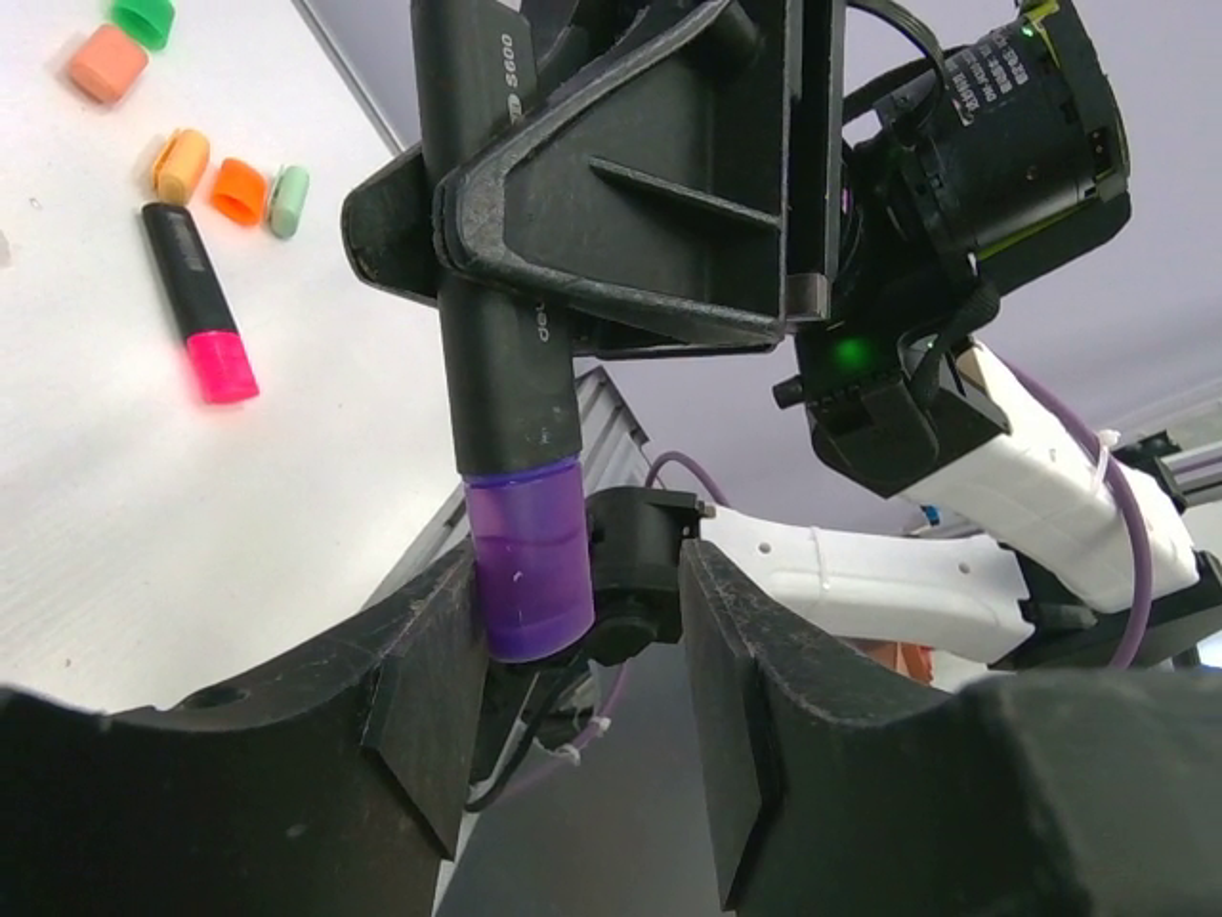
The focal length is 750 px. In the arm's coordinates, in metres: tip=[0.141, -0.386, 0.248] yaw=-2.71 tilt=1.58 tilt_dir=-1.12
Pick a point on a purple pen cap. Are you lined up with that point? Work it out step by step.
Purple pen cap: at (527, 516)
Where the gripper would land if lowered vertically: (35, 777)
Error right in the image ≈ -0.027 m, after correcting for the viewing angle (in raw pixels, the point is right of the landing spot)
Error up in the image ≈ -0.011 m, after correcting for the viewing angle (in raw pixels, the point is above the landing spot)
Image right, in the arm's axes = (cos(yaw), sin(yaw)) = (cos(-2.71), sin(-2.71)) = (-0.908, -0.418)
Image up, in the arm's axes = (-sin(yaw), cos(yaw)) = (0.418, -0.908)
Move = error right · image right + error up · image up = -0.027 · (-0.908, -0.418) + (-0.011) · (0.418, -0.908) = (0.020, 0.021) m
New position = tip + move = (0.141, -0.386) + (0.020, 0.021) = (0.161, -0.365) m
Length of the move = √(0.020² + 0.021²) = 0.029 m
Lined up (within 0.02 m)? 0.029 ≥ 0.02, so no
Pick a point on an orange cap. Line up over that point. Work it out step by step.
Orange cap: at (239, 191)
Where the gripper would land if lowered vertically: (35, 777)
Error right in the image ≈ -0.045 m, after correcting for the viewing angle (in raw pixels, the point is right of the landing spot)
Error up in the image ≈ 0.297 m
Image right, in the arm's axes = (cos(yaw), sin(yaw)) = (cos(-2.71), sin(-2.71)) = (-0.908, -0.418)
Image up, in the arm's axes = (-sin(yaw), cos(yaw)) = (0.418, -0.908)
Move = error right · image right + error up · image up = -0.045 · (-0.908, -0.418) + 0.297 · (0.418, -0.908) = (0.165, -0.251) m
New position = tip + move = (0.141, -0.386) + (0.165, -0.251) = (0.306, -0.637) m
Length of the move = √(0.165² + (-0.251)²) = 0.300 m
Lined up already (within 0.02 m)? 0.300 ≥ 0.02, so no
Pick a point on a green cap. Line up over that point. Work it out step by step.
Green cap: at (291, 190)
Where the gripper would land if lowered vertically: (35, 777)
Error right in the image ≈ -0.025 m, after correcting for the viewing angle (in raw pixels, the point is right of the landing spot)
Error up in the image ≈ 0.322 m
Image right, in the arm's axes = (cos(yaw), sin(yaw)) = (cos(-2.71), sin(-2.71)) = (-0.908, -0.418)
Image up, in the arm's axes = (-sin(yaw), cos(yaw)) = (0.418, -0.908)
Move = error right · image right + error up · image up = -0.025 · (-0.908, -0.418) + 0.322 · (0.418, -0.908) = (0.157, -0.282) m
New position = tip + move = (0.141, -0.386) + (0.157, -0.282) = (0.298, -0.668) m
Length of the move = √(0.157² + (-0.282)²) = 0.323 m
Lined up already (within 0.02 m)? 0.323 ≥ 0.02, so no
